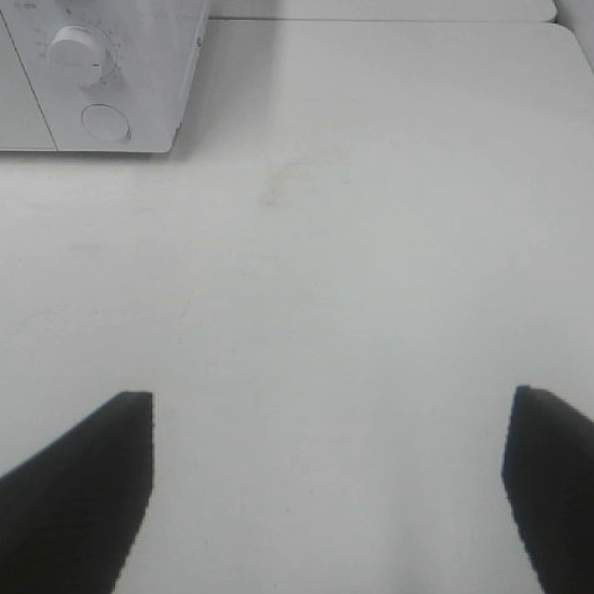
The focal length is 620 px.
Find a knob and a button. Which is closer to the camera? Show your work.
Knob: at (78, 56), depth ≈ 42.6 cm
Button: at (105, 123), depth ≈ 48.8 cm
Compare the depths: 42.6 < 48.8
Closer to the camera: knob
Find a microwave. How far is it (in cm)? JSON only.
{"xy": [37, 74], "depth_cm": 45.5}
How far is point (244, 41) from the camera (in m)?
0.651
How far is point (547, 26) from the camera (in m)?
0.682
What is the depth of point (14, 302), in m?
0.431
